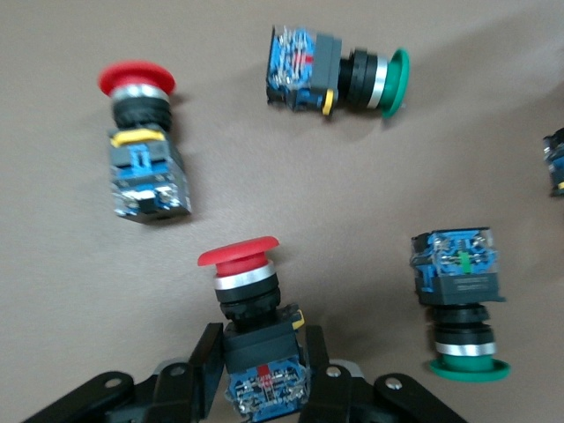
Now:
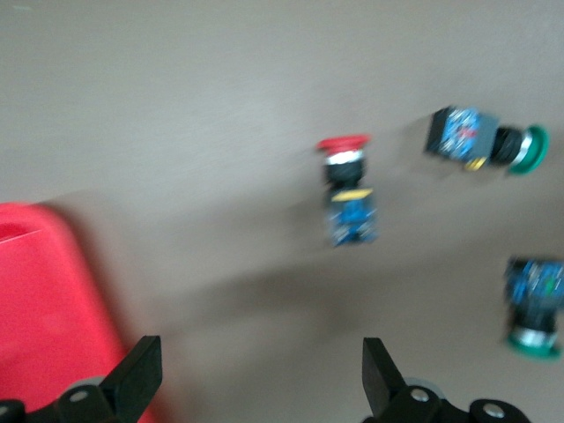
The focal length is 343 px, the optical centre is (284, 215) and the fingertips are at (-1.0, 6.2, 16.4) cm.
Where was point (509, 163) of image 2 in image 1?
[369, 101]
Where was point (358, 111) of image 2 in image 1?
[175, 52]
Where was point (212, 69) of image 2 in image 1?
out of view
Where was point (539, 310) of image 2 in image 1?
[459, 297]
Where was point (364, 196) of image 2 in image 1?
[148, 140]
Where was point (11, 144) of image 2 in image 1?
out of view
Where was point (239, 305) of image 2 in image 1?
out of view
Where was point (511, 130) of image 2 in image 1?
[360, 54]
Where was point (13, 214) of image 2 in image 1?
out of view
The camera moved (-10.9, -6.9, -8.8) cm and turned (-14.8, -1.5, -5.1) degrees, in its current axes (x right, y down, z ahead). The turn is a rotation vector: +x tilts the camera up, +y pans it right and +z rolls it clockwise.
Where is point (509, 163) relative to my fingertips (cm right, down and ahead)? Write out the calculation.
In image 1: (369, 101)
Lens distortion: small
Corrected for the turn = (369, 101) rotated by (14.8, 1.5, 5.1) degrees = (406, 0)
Parallax in y = 0 - 163 = -163 px
Pixels from centre = 0 - 215 = -215 px
Depth = (focal length × move down - pixels from centre × move ahead) / parallax = (343 × (-6.9) - (-215) × (-8.8)) / (-163) = (-2366.7 - 1892) / (-163) = -4258.7 / (-163) = 26.1 cm
Right of the camera ≈ 17.4 cm
Down from the camera ≈ -4.0 cm
From the fingertips = (right, down, depth) - fingertips = (17.4, -4.0, 26.1) - (-1.0, 6.2, 16.4) = (18.4, -10.2, 9.7) cm
If I closed now, would that point be between the fingertips? no
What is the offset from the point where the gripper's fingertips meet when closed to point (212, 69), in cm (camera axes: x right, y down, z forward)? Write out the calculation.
In image 1: out of view, so can't triangulate
Depth ≈ 25.5 cm
Right of the camera ≈ -5.4 cm
Down from the camera ≈ -11.0 cm
From the fingertips = (right, down, depth) - fingertips = (-5.4, -11.0, 25.5) - (-1.0, 6.2, 16.4) = (-4.4, -17.2, 9.1) cm
If I closed now, would that point be between the fingertips? no
